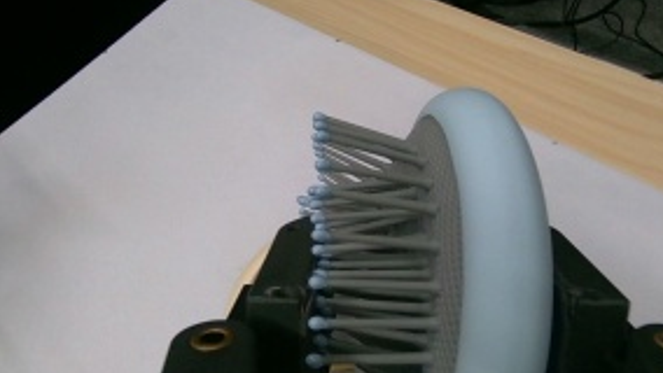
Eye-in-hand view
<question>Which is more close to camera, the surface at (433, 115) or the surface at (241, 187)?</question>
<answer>the surface at (433, 115)</answer>
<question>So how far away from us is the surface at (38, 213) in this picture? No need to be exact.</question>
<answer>41 cm</answer>
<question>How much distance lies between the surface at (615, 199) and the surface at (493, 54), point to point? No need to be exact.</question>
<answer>17 cm</answer>
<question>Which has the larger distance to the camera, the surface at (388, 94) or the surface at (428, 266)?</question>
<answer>the surface at (388, 94)</answer>
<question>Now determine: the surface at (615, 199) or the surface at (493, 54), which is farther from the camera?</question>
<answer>the surface at (493, 54)</answer>
